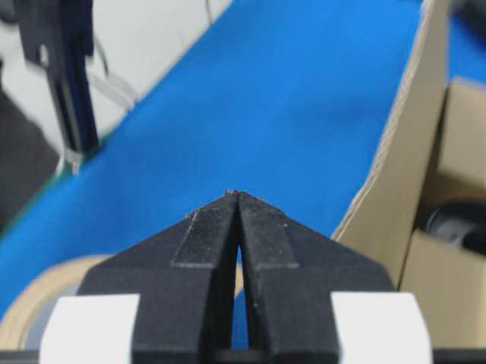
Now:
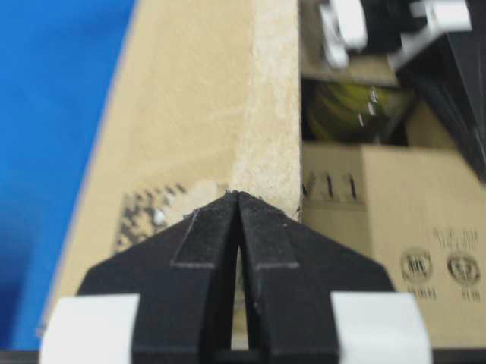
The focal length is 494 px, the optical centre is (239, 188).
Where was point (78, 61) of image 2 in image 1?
[312, 160]
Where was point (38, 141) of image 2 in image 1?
hidden
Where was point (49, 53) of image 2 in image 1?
[289, 146]
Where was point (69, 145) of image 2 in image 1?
hidden
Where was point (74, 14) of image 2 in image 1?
[314, 116]
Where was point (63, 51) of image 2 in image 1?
[301, 147]
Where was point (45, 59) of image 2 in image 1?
[285, 150]
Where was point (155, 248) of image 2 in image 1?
on the gripper
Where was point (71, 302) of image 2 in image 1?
on the gripper
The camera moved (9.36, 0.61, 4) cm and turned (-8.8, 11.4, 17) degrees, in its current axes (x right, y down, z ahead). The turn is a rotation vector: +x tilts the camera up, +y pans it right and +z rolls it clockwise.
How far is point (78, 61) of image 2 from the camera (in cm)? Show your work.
Same point in image 1: (312, 160)
Lens distortion: small
Corrected for the turn = (312, 160) rotated by (8.8, -11.4, -17) degrees = (192, 78)
Disparity in x = 192 - 78 = 114 px
Pixels from centre = 192 - 239 = -47 px
Depth = (focal length · move right - pixels from centre · move ahead) / disparity = (494 · 9.36 - (-47) · 4) / 114 = (4623.84 - (-188)) / 114 = 4811.84 / 114 = 42.2 cm
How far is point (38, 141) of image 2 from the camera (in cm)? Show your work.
Same point in image 1: hidden, so can't triangulate
Estimated depth ≈ 37.4 cm
